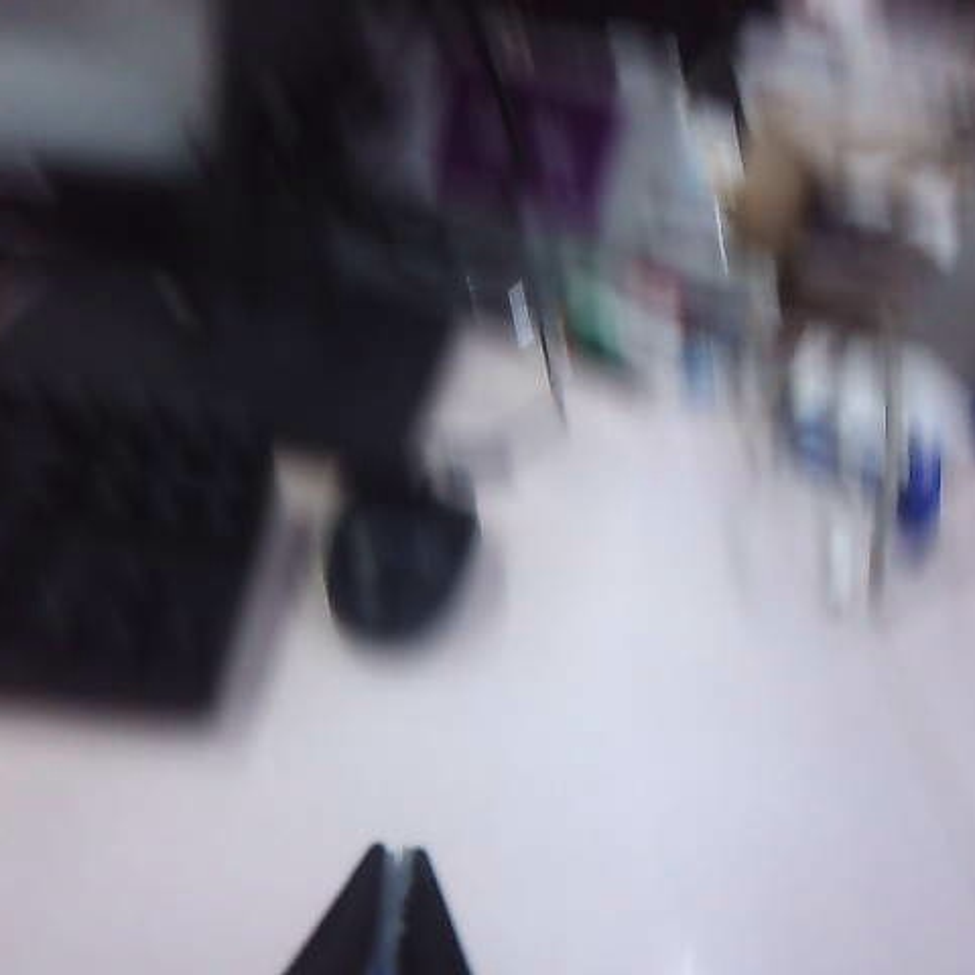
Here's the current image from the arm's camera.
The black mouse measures 57 millimetres across.
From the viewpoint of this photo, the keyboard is 315 millimetres away.
